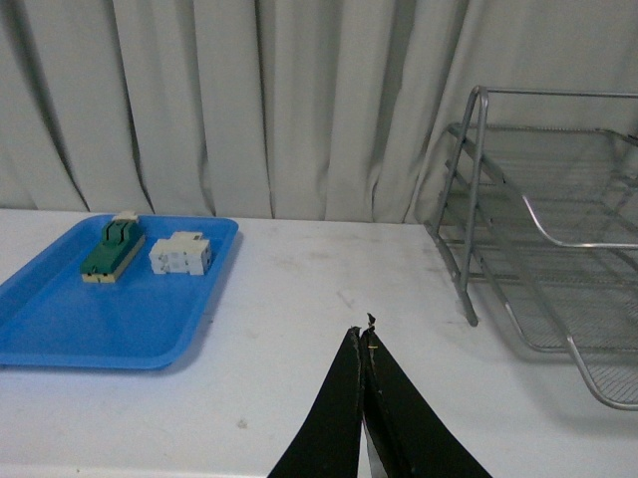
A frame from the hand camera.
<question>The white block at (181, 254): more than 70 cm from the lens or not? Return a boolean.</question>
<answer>false</answer>
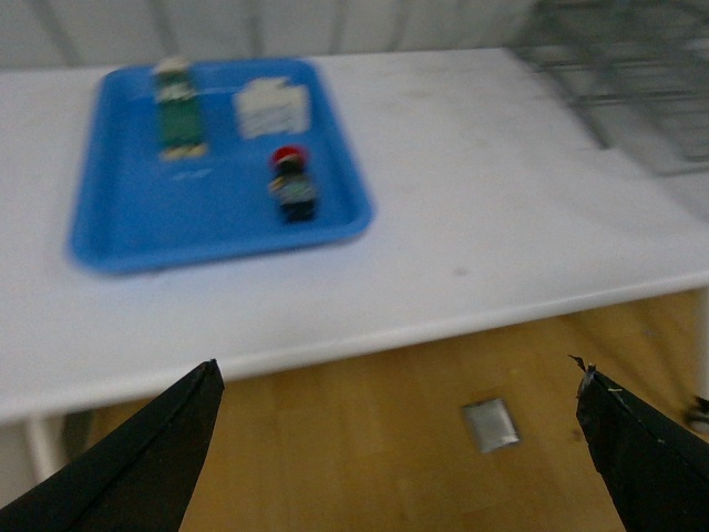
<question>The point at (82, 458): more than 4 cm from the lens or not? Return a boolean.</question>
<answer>true</answer>
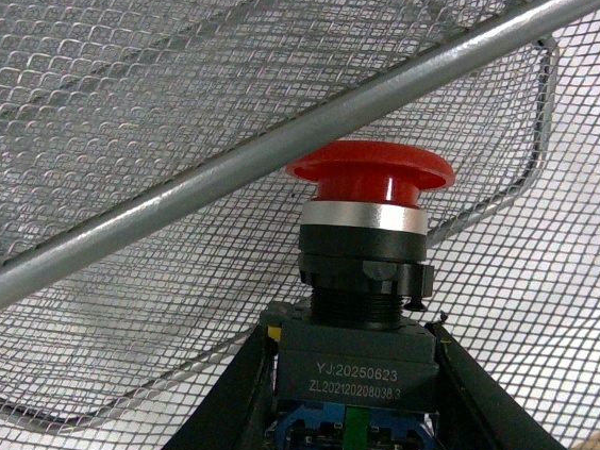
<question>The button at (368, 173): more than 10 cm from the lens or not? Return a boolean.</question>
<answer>false</answer>
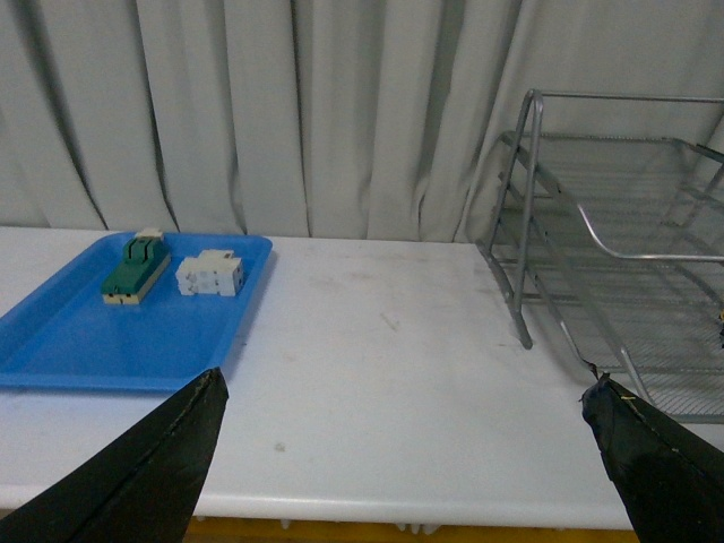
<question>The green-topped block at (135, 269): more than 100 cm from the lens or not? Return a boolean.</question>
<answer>false</answer>
